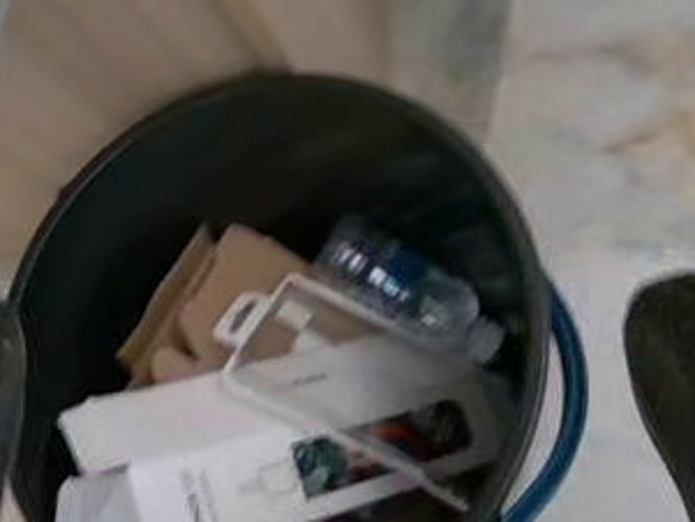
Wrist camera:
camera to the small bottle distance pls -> The camera is 23.3 inches from the small bottle.
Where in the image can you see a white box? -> [190, 511]
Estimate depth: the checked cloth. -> There isn't a checked cloth in this view.
